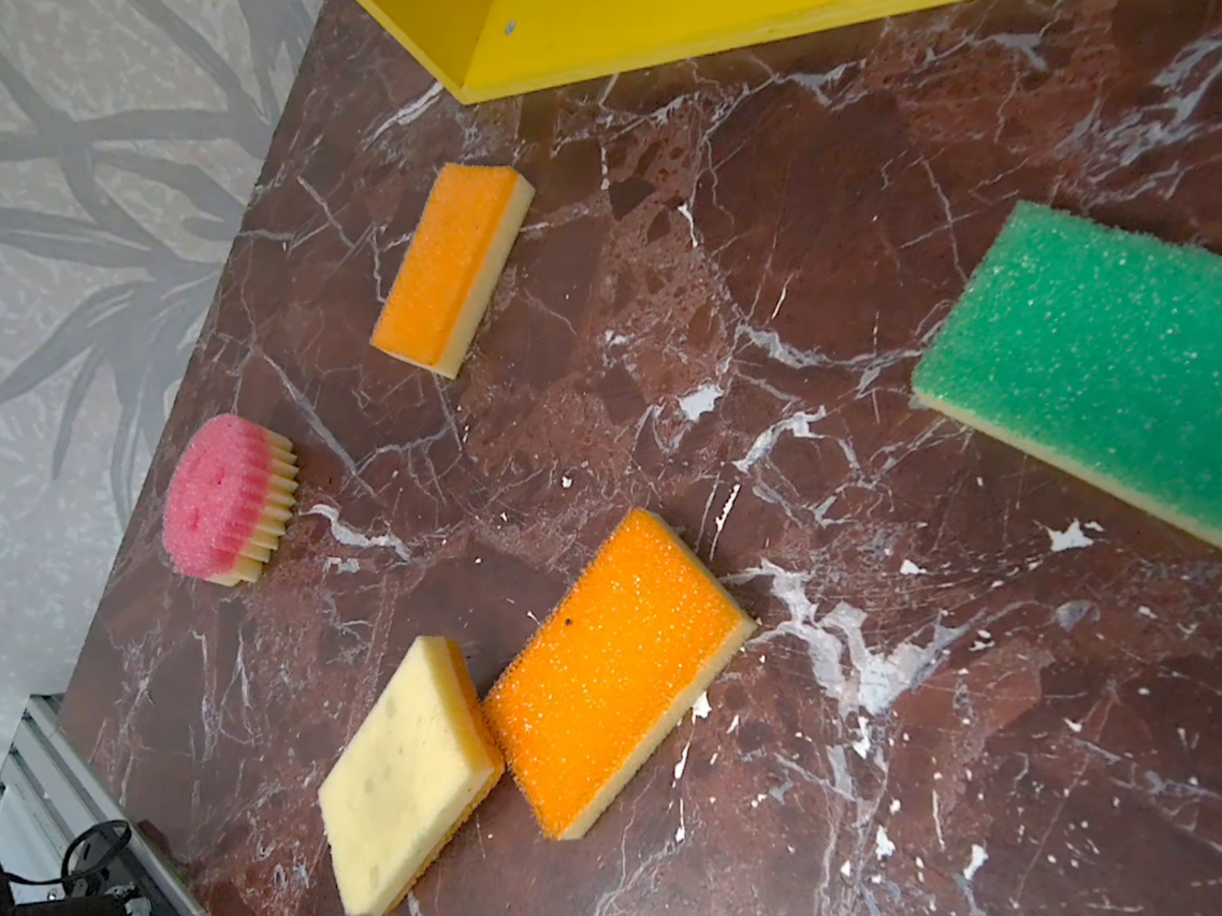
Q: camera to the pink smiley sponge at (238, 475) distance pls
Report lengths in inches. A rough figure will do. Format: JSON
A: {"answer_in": 18}
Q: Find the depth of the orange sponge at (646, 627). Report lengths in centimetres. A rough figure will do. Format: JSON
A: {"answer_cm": 29}
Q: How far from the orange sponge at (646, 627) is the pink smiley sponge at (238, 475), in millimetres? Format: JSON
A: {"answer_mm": 329}
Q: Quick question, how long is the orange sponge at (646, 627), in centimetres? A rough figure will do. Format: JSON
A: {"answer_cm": 12}
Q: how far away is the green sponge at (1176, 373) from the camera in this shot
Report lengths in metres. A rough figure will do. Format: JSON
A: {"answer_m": 0.21}
